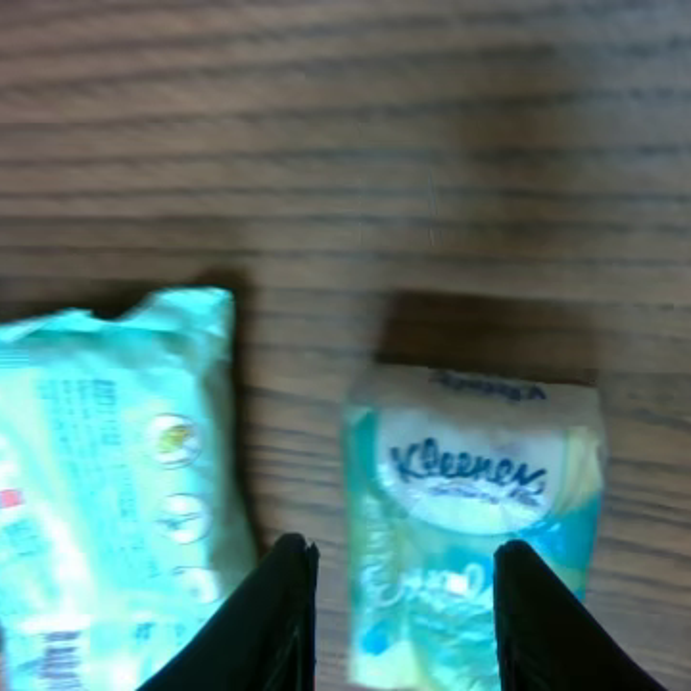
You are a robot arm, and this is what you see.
Measured from the fingertips, the packet at pixel (71, 404) is 84 millimeters away.
